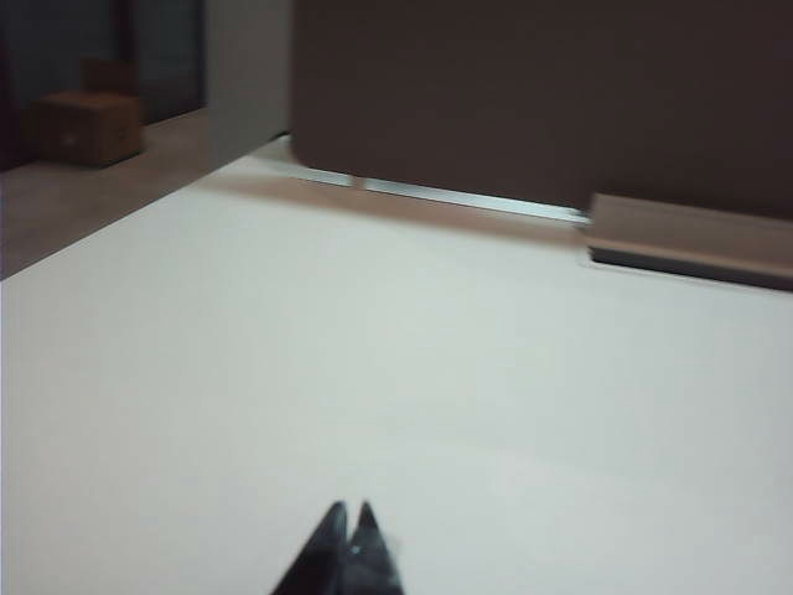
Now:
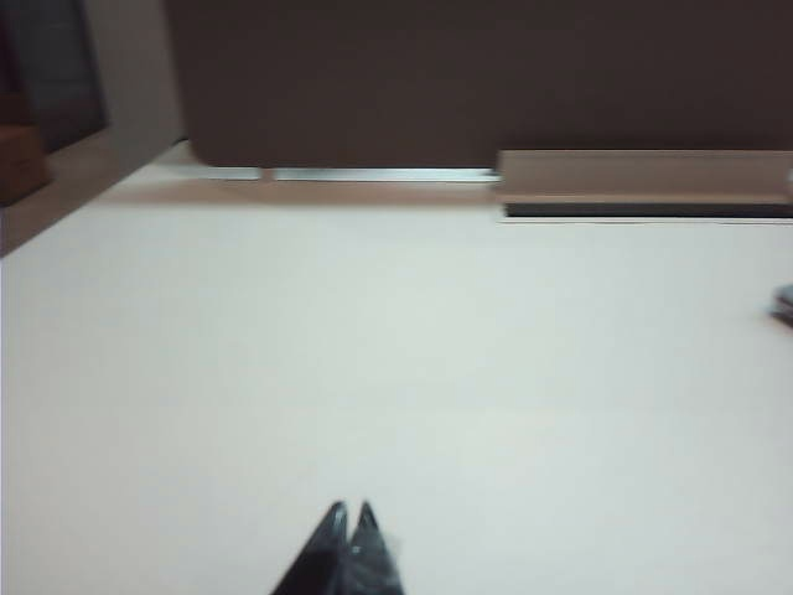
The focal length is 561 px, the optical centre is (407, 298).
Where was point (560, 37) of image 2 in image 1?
[679, 90]
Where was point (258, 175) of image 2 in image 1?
[350, 182]
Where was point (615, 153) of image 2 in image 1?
[717, 214]
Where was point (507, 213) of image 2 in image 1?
[591, 257]
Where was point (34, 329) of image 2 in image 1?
[130, 302]
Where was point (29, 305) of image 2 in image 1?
[127, 278]
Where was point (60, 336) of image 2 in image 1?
[153, 314]
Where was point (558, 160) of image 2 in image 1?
[655, 212]
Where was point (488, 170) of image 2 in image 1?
[578, 211]
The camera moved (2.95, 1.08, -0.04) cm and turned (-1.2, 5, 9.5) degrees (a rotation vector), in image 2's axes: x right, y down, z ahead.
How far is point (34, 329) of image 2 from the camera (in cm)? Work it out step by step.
In image 1: (130, 302)
Lens distortion: small
With the camera's turn undone = (130, 302) rotated by (1.2, -5, -9.5) degrees = (70, 342)
Disparity in x = 70 − 34 = 36 px
Pixels from centre = 70 − 407 = -337 px
Depth = (focal length × move right − pixels from centre × move ahead) / disparity = (561 × 2.95 − (-337) × (-0.04)) / 36 = (1654.95 − 13.48) / 36 = 1641.47 / 36 = 45.6 cm
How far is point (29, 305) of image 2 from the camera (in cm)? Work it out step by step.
In image 1: (127, 278)
Lens distortion: small
With the camera's turn undone = (127, 278) rotated by (1.2, -5, -9.5) degrees = (63, 318)
Disparity in x = 63 − 29 = 34 px
Pixels from centre = 63 − 407 = -344 px
Depth = (focal length × move right − pixels from centre × move ahead) / disparity = (561 × 2.95 − (-344) × (-0.04)) / 34 = (1654.95 − 13.76) / 34 = 1641.19 / 34 = 48.3 cm
